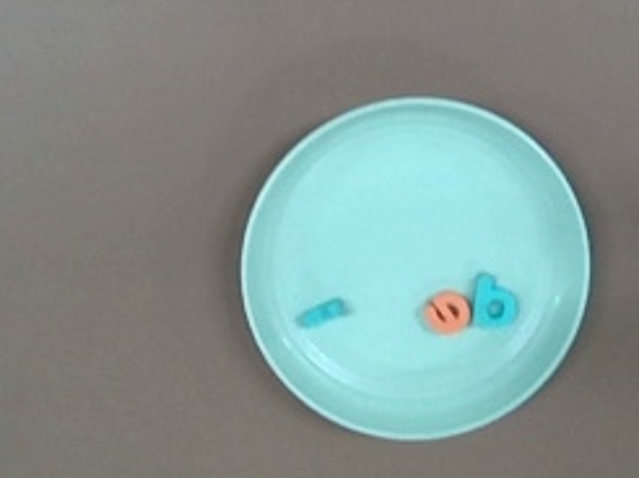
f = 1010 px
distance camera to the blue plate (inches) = 23.2
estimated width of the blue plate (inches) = 7.8
